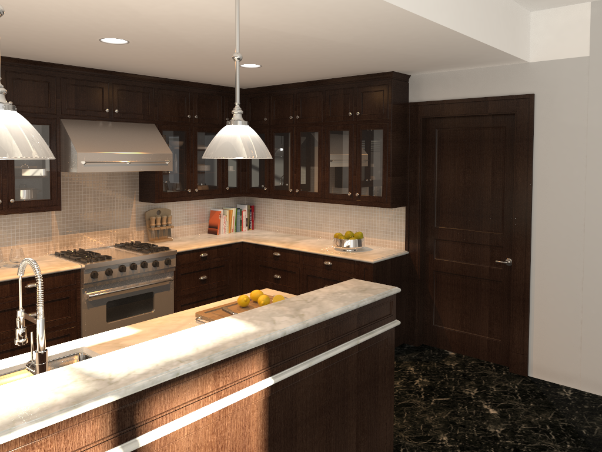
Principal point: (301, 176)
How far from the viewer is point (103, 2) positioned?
8.59ft

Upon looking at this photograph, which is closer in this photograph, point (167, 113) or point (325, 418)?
point (325, 418)

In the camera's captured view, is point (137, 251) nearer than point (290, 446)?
No

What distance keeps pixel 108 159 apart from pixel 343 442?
120 inches

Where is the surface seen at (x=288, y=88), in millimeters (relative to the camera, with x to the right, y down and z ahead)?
(-130, -948, 5579)

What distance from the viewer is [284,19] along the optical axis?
9.66 ft

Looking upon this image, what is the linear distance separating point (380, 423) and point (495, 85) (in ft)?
9.62

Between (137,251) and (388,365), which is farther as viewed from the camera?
(137,251)

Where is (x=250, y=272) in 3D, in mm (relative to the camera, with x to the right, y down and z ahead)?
(-549, 1035, 5606)

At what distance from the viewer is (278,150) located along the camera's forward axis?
18.7 ft

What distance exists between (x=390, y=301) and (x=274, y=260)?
2634 millimetres

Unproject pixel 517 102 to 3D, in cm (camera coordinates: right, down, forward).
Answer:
(179, -62, 431)

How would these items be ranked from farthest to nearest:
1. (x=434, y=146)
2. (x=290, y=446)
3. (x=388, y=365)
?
1. (x=434, y=146)
2. (x=388, y=365)
3. (x=290, y=446)

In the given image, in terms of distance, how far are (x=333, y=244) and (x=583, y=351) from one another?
7.32 ft

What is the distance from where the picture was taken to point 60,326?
420cm

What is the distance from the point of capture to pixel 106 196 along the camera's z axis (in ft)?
16.8

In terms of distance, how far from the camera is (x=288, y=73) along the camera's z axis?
4.86 metres

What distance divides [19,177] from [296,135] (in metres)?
2.63

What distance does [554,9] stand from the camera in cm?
411

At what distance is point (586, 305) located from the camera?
4017mm

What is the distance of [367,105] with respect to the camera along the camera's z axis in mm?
4937

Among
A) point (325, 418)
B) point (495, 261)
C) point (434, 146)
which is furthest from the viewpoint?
point (434, 146)

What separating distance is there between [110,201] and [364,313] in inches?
132
